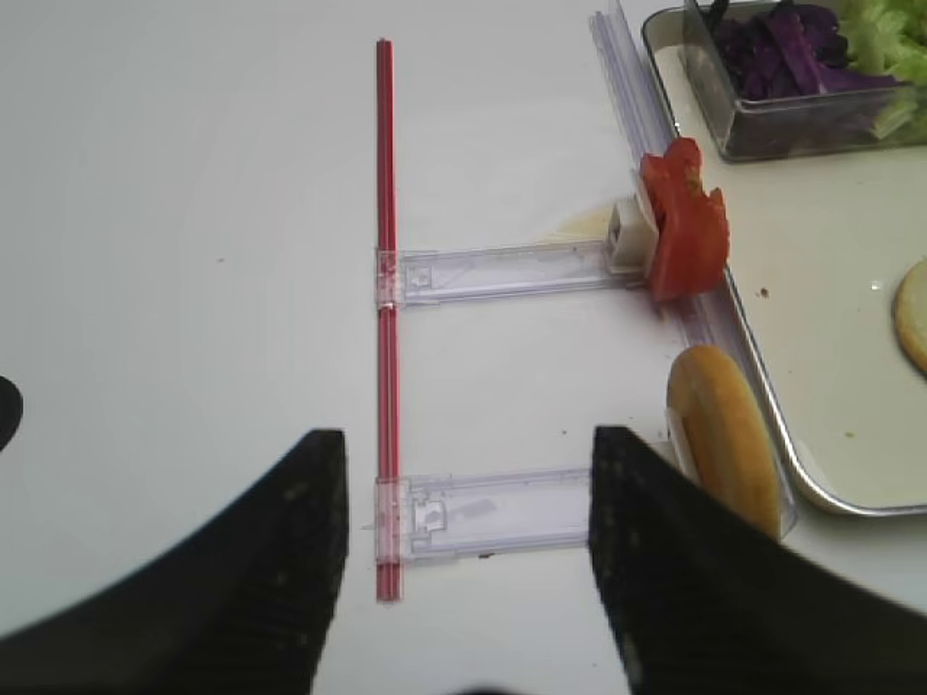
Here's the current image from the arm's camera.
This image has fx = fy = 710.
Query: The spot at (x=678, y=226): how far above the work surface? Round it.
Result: 2 inches.
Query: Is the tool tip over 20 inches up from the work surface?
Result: Nope.
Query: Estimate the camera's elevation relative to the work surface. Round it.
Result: 13 inches.
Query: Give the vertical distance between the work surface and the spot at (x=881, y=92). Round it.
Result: 2 inches.
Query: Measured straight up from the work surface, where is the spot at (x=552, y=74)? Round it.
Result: 0 inches.
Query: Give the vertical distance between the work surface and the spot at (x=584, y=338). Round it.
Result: 0 inches.
